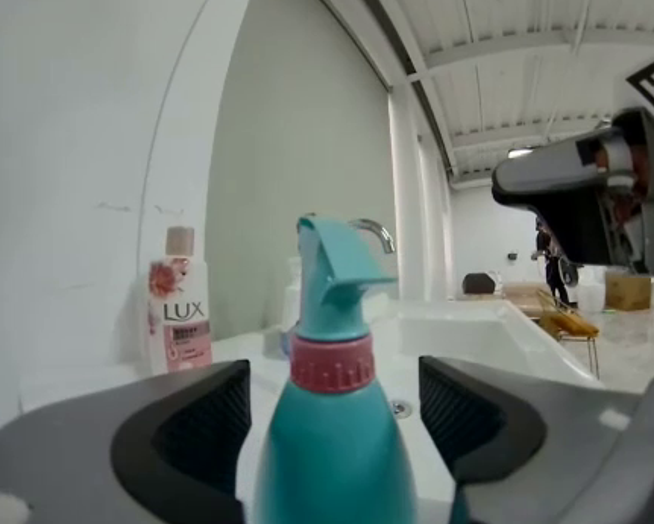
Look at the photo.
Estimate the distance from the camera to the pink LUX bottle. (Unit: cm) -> The camera is 21.9 centimetres from the pink LUX bottle.
